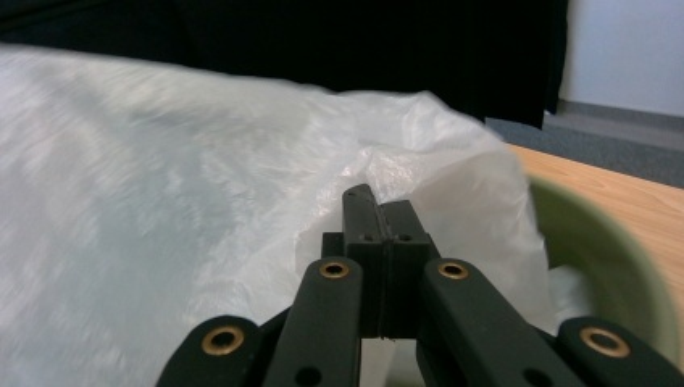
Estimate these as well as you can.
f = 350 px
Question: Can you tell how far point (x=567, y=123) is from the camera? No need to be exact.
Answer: It's about 175 cm away.

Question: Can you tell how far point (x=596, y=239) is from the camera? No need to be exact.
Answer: It's about 20 cm away.

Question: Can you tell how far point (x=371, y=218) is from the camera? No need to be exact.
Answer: It's about 9 cm away.

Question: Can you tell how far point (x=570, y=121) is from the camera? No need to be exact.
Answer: It's about 175 cm away.

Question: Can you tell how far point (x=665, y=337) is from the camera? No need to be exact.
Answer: It's about 14 cm away.

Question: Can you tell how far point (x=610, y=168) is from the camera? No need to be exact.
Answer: It's about 142 cm away.

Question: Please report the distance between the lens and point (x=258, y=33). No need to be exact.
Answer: 107 cm from the camera.

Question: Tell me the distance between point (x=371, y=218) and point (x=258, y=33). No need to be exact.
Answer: Just about 113 cm.

